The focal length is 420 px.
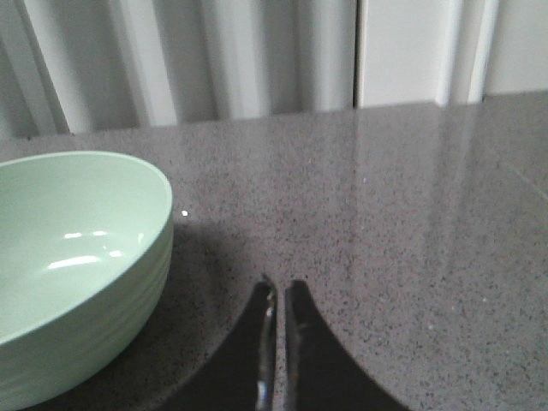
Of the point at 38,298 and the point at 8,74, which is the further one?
the point at 8,74

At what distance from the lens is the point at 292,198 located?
0.43m

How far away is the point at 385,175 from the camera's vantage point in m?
0.46

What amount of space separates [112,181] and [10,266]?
100 millimetres

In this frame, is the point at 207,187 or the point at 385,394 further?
the point at 207,187

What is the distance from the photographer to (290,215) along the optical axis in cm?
40.6

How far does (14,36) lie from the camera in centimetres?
56.9

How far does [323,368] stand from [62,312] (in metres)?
0.15

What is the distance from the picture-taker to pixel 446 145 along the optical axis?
509 mm

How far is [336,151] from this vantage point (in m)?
0.52

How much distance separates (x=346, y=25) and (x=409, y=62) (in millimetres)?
109

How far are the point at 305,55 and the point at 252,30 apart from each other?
8.5cm

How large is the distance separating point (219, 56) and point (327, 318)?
439 millimetres

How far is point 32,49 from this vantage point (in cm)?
58.1

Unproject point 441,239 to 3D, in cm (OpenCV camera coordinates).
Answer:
(14.0, 3.6, 35.9)

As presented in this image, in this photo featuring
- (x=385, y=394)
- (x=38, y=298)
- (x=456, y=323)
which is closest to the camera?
(x=385, y=394)

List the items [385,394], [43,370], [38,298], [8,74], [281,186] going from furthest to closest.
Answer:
[8,74]
[281,186]
[38,298]
[43,370]
[385,394]

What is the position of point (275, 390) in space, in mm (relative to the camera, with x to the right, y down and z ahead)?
(0, 42, 91)

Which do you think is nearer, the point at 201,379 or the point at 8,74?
the point at 201,379

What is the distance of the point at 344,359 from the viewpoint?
0.08 m

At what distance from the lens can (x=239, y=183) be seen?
467mm

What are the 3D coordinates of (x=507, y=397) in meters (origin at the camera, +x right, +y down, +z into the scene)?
(0.129, 0.113, 0.237)
